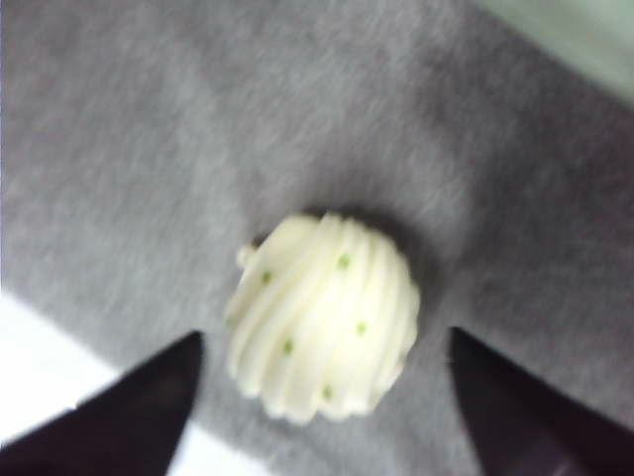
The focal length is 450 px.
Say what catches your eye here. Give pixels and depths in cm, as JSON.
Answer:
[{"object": "ridged bun", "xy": [322, 318], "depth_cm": 10.9}]

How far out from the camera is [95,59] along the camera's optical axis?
0.450 ft

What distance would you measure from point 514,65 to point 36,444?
0.138 m

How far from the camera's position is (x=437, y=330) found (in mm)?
138

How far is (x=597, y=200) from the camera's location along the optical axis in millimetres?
127

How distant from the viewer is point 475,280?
5.27 inches

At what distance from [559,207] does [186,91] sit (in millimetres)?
115

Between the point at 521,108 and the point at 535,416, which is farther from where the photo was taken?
the point at 521,108

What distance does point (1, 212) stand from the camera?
0.486ft

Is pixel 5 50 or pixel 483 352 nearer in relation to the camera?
pixel 483 352

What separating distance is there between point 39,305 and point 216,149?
8.2 centimetres

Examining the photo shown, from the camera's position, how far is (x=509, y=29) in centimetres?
12.3

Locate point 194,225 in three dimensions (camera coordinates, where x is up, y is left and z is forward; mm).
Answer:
(3, 41, 141)

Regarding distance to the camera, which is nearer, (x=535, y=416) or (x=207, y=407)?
(x=535, y=416)

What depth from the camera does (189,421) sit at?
11.2 cm

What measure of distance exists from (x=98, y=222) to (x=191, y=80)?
0.179ft

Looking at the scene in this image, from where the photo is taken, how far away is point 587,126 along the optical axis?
0.407 feet

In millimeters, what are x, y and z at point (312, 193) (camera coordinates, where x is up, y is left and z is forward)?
(13, 4, 136)
